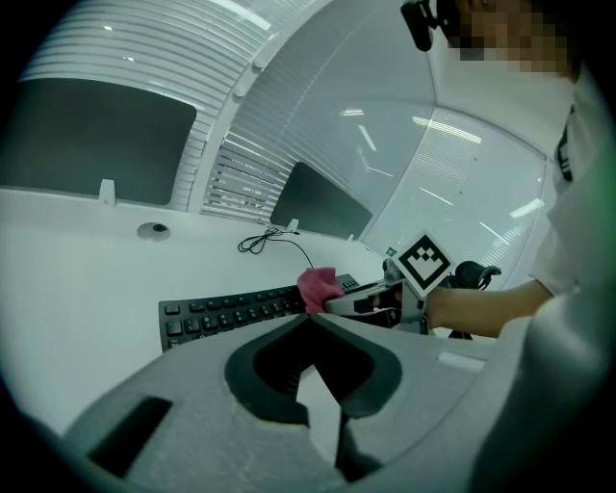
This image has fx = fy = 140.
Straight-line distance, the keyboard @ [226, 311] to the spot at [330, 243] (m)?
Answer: 0.620 m
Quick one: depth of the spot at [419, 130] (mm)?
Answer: 857 mm
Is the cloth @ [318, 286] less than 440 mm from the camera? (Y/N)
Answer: Y
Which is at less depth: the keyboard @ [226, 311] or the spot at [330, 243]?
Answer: the keyboard @ [226, 311]
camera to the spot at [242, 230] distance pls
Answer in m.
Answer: 0.401 m
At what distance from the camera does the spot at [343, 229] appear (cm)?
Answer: 86.8 cm
